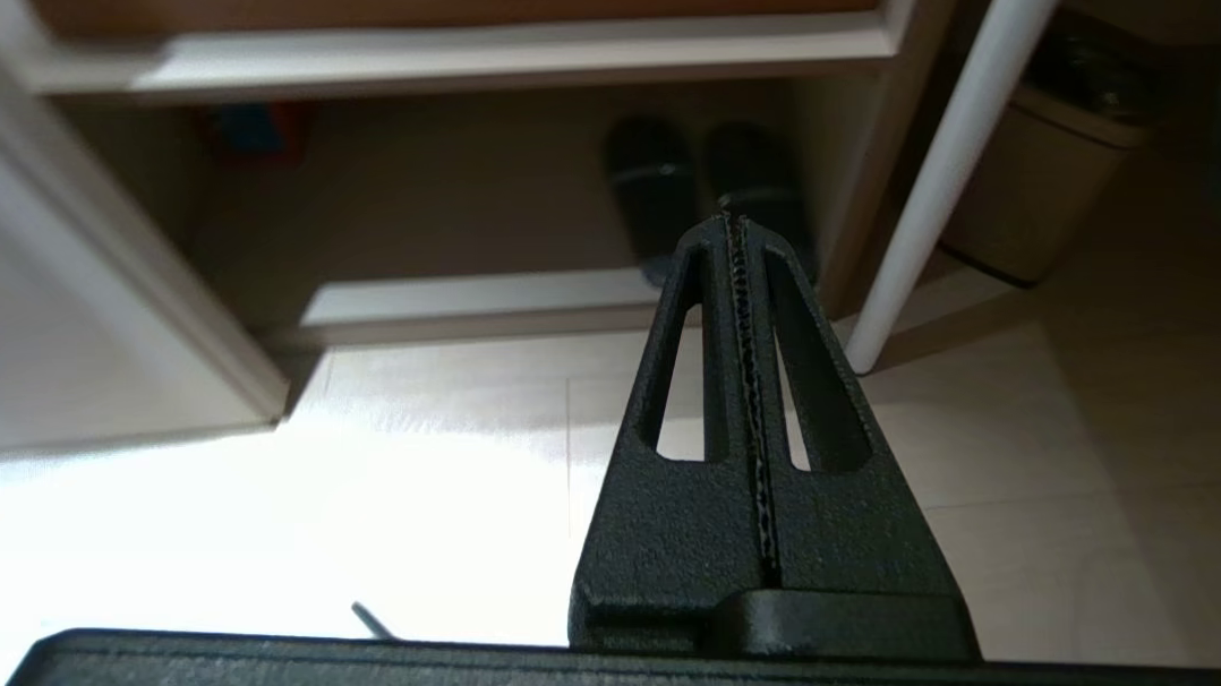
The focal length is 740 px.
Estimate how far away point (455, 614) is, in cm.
74.5
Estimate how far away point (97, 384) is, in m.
0.726
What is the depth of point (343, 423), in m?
0.848
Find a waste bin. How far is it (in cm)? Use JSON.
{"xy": [1072, 127], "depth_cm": 76.8}
